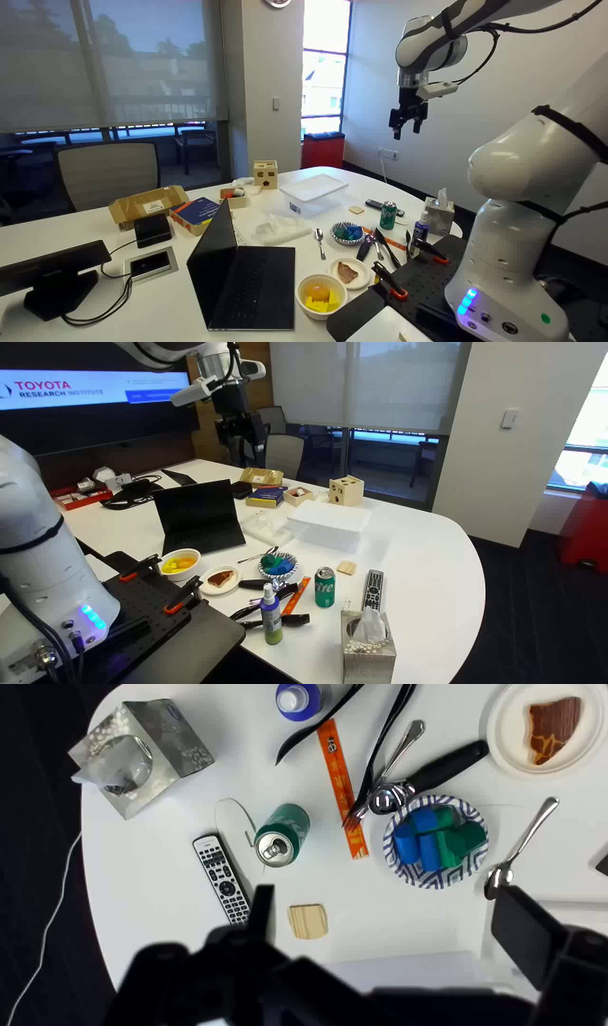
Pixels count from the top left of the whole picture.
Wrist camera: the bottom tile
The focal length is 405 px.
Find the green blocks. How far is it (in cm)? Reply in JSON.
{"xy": [452, 847], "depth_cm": 57.6}
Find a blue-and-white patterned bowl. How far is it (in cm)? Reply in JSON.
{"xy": [431, 878], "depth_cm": 63.3}
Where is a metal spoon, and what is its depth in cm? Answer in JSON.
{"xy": [519, 847], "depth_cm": 62.6}
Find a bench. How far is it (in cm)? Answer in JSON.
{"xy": [138, 880], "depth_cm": 75.5}
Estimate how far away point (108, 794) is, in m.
0.543
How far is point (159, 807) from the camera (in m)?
0.691
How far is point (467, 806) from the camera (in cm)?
57.7
